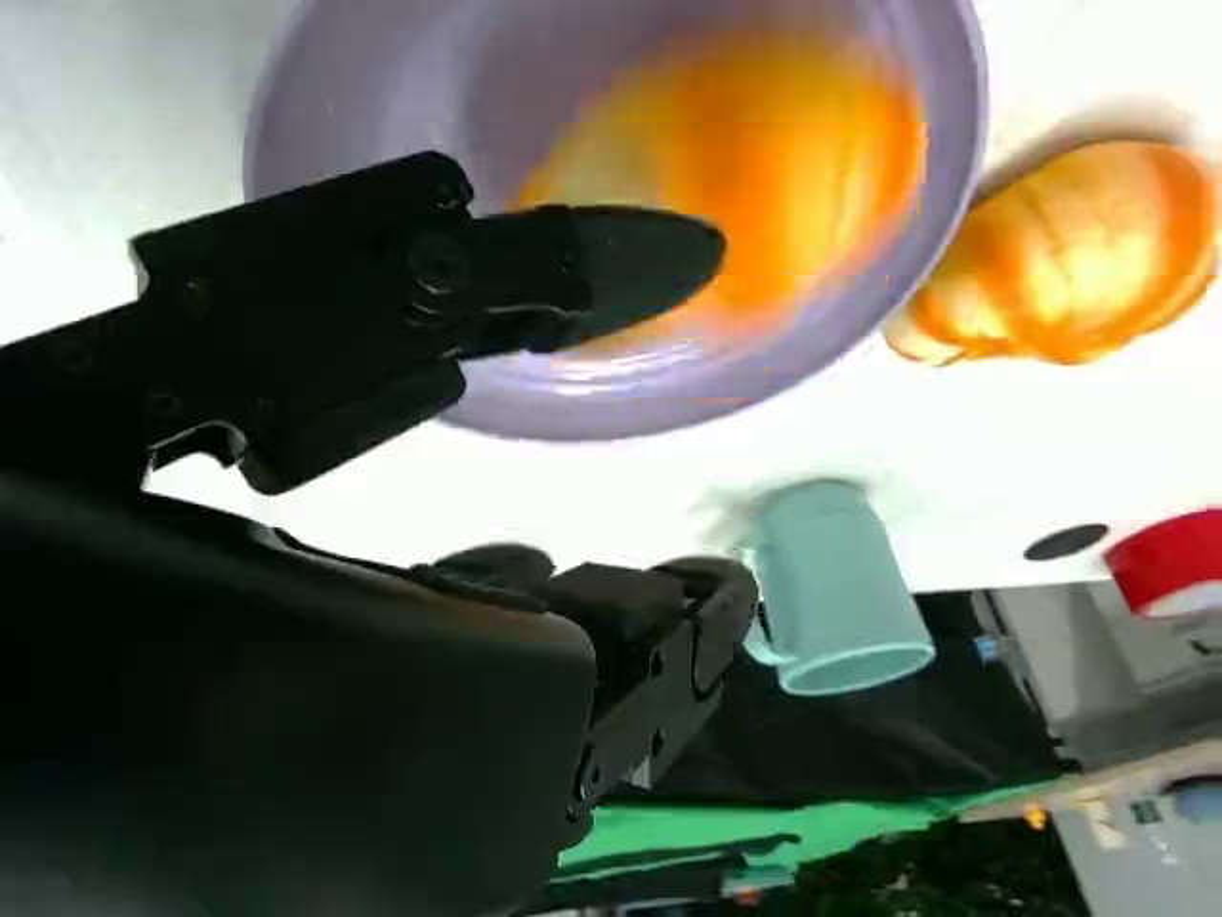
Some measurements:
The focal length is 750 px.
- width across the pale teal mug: 7 centimeters
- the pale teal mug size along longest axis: 11 centimeters
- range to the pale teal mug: 36 centimeters
